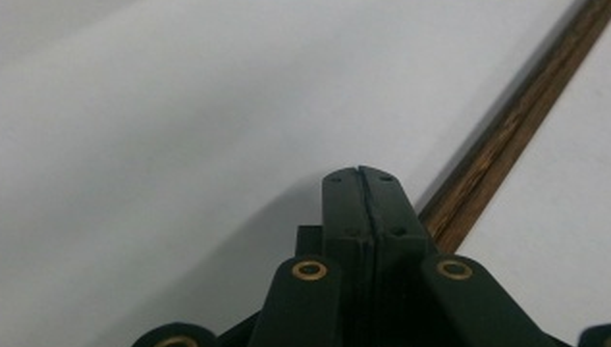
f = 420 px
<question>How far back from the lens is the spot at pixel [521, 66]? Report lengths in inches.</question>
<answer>around 5.5 inches</answer>
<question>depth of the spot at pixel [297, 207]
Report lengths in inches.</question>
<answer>around 4.6 inches</answer>
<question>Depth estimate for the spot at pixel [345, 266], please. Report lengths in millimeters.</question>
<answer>around 76 millimeters</answer>
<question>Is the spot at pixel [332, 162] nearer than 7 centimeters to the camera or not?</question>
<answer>no</answer>
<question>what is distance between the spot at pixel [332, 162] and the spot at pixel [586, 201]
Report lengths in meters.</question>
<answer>around 0.080 meters</answer>
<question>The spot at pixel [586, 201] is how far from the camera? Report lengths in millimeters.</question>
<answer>around 126 millimeters</answer>
